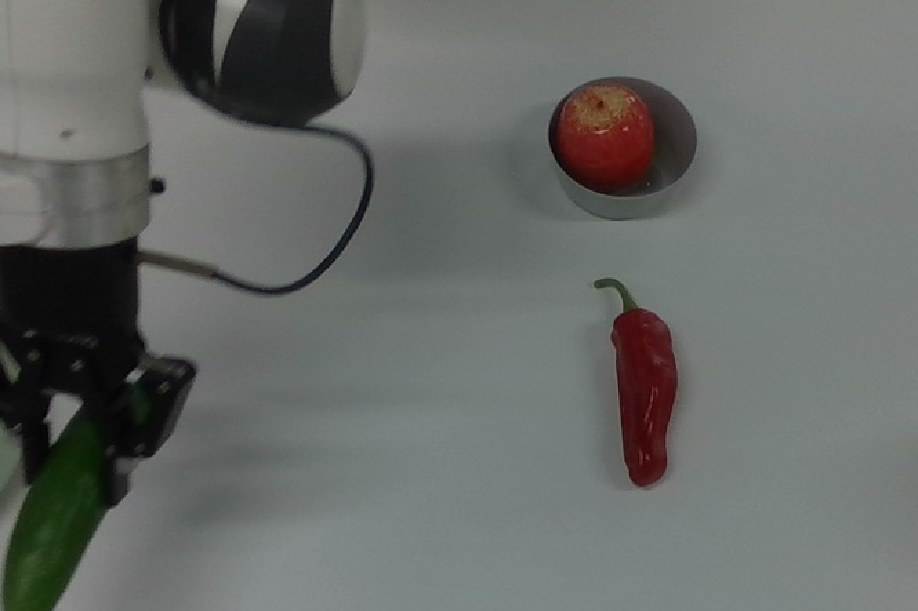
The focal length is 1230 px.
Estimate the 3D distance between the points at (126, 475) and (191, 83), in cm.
23.1
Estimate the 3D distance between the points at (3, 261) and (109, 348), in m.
0.072
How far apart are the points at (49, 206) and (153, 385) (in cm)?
11.9
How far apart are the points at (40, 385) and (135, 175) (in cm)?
14.9
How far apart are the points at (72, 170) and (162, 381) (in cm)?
13.3
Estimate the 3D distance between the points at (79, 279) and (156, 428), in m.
0.101
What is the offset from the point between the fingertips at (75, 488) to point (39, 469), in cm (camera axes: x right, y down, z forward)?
-2.0, -1.2, -0.3
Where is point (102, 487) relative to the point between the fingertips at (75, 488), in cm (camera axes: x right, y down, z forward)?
2.3, -0.2, -1.9
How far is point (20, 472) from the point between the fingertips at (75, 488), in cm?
3.3
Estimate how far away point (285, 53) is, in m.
0.626
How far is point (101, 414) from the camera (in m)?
0.691
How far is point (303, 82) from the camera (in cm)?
64.4
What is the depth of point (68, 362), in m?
0.674
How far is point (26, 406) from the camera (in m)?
0.697
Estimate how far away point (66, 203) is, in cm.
60.3
